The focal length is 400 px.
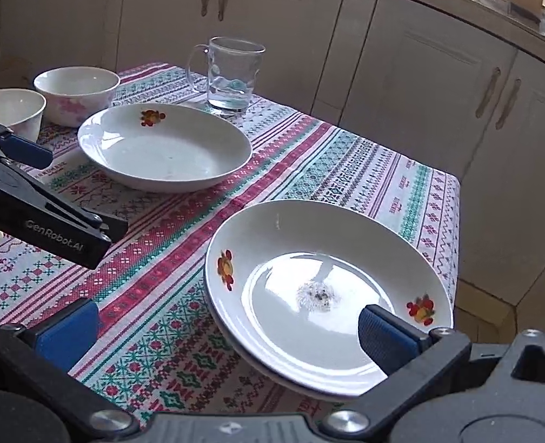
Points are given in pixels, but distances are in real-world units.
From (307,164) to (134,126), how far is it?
0.690ft

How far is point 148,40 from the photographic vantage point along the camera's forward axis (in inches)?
47.45

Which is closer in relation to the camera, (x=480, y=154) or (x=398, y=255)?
(x=398, y=255)

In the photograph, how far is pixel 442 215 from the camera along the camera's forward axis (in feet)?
1.507

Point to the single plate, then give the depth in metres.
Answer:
[163, 148], 0.434 metres

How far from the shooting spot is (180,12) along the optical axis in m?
1.112

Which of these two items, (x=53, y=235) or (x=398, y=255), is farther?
(x=398, y=255)

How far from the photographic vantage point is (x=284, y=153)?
493mm

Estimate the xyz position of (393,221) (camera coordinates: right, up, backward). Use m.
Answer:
(0.132, 0.000, -0.425)

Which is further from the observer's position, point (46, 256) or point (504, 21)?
point (504, 21)

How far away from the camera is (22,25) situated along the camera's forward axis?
1.392 metres

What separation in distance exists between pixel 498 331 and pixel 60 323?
1336mm

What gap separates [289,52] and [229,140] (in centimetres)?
72.2

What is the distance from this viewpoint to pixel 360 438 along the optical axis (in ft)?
0.186

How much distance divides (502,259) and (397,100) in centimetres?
55.9

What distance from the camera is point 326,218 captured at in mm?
339

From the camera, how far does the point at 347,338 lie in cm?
27.3

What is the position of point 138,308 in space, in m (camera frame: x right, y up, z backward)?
(-0.090, -0.060, -0.258)
